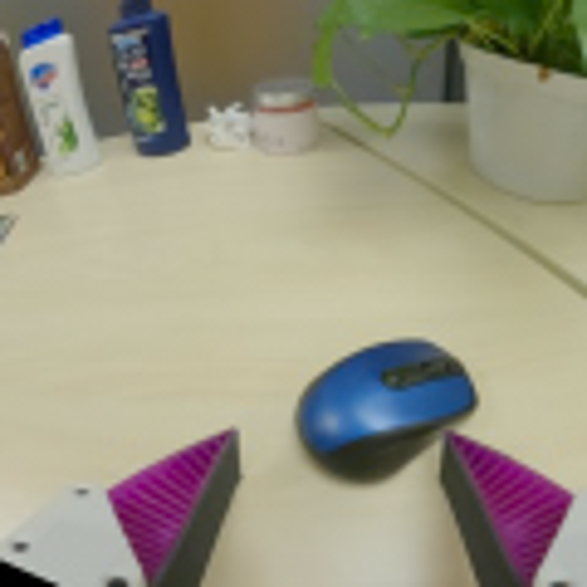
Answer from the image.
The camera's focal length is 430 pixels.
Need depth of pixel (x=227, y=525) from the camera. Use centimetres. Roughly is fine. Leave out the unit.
18

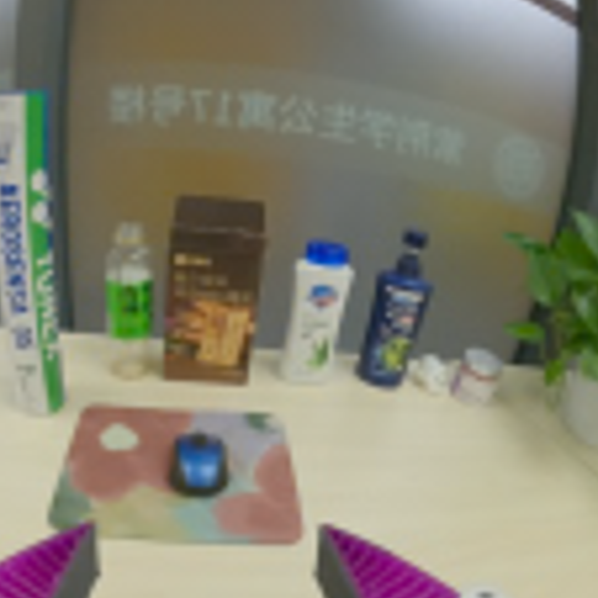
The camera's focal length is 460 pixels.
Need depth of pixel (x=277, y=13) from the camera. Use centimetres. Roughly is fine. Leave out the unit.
63

